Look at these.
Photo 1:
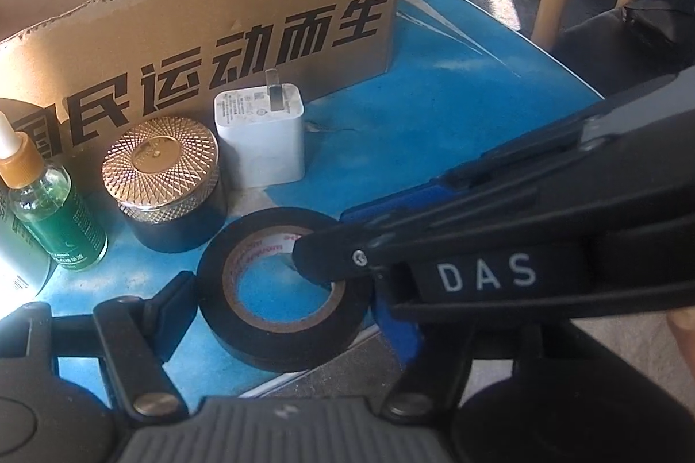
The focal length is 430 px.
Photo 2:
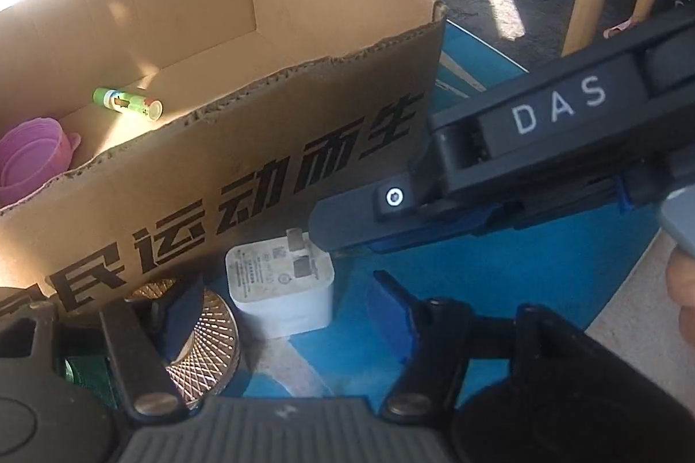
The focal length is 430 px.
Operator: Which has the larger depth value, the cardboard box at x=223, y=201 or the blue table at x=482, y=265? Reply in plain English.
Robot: Probably the blue table.
